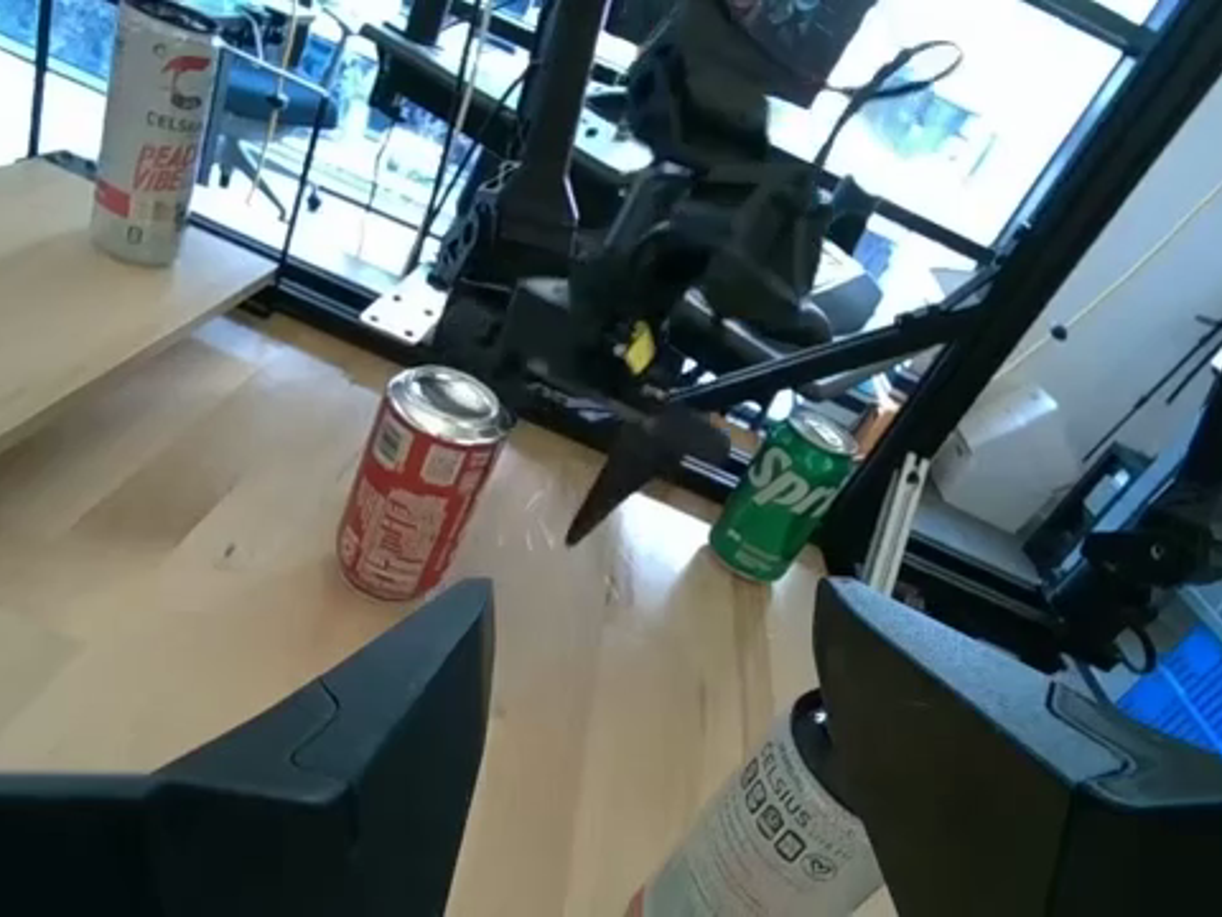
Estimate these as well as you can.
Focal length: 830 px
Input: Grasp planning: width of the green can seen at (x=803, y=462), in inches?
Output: ~2.4 in
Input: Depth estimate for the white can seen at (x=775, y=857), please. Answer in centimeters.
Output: ~25.6 cm
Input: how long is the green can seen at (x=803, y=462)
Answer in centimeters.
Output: ~12.8 cm
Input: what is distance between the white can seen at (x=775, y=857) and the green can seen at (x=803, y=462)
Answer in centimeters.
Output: ~35.0 cm
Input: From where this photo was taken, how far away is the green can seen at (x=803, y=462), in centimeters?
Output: ~56.9 cm
